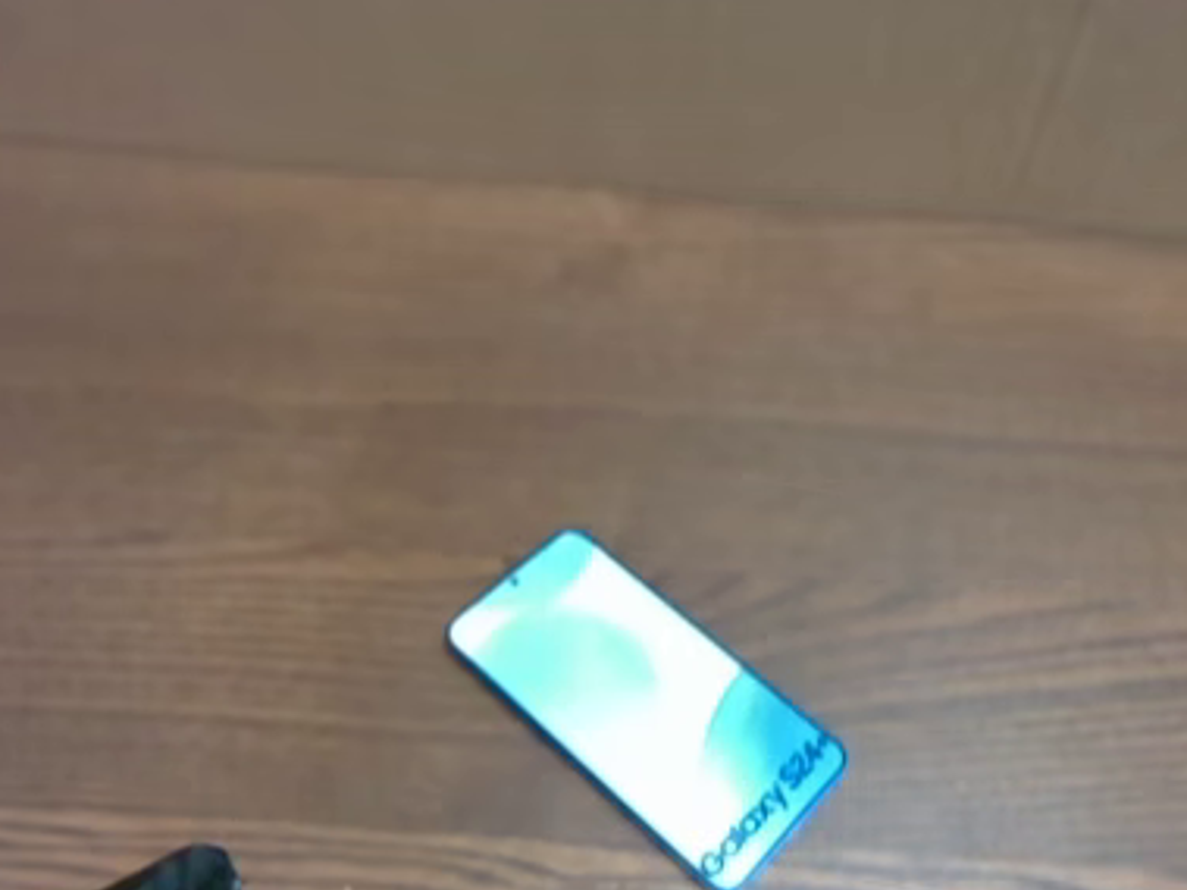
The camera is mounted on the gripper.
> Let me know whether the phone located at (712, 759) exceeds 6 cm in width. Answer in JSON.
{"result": true}
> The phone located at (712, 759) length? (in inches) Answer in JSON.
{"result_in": 6.2}
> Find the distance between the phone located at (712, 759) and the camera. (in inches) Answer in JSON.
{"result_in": 15.5}
